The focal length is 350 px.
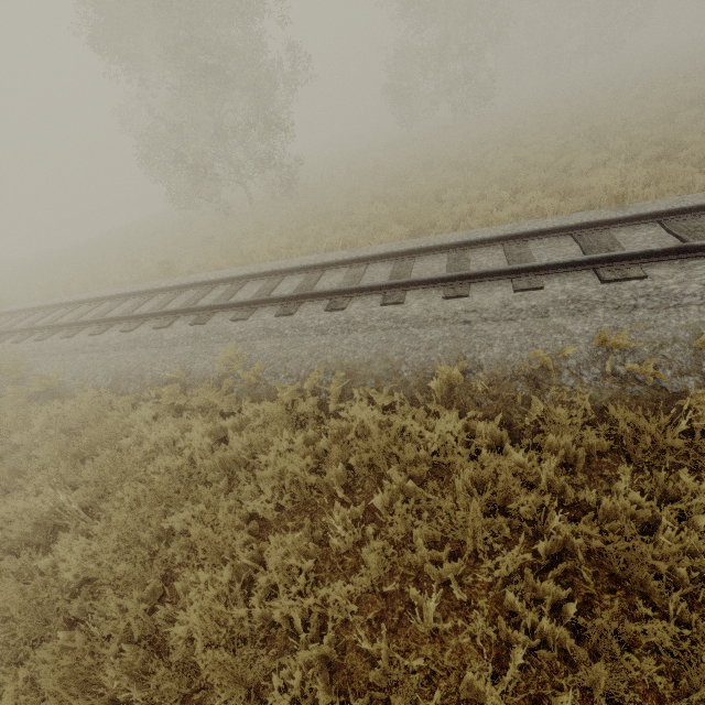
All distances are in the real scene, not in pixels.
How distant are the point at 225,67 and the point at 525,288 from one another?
1703 centimetres

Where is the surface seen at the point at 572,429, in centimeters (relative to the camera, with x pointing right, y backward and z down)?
(234, -376, 82)

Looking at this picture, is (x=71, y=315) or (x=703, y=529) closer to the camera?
(x=703, y=529)

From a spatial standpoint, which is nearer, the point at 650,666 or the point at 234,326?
the point at 650,666

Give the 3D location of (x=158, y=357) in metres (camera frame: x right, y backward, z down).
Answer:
(-3.97, -7.19, 0.10)

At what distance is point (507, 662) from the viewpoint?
2658 millimetres

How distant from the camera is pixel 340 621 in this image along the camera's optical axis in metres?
3.11

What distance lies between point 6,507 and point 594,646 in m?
6.84

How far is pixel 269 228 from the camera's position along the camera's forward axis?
49.4 ft

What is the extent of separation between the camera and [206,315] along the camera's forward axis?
7.81 m

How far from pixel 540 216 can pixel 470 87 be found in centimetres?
2209

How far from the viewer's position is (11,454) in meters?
6.00

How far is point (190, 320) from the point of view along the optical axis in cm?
802

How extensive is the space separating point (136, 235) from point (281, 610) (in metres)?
25.6

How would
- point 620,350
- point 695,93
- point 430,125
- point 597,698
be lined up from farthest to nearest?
point 430,125, point 695,93, point 620,350, point 597,698

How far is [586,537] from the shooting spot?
292 cm

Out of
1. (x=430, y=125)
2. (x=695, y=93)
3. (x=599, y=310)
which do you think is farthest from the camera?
(x=430, y=125)

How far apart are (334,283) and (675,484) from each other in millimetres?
6162

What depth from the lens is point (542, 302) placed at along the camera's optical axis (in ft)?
17.0

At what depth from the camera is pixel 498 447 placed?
4.08 m

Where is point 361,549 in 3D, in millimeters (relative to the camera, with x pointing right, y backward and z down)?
(89, -3332, 1859)
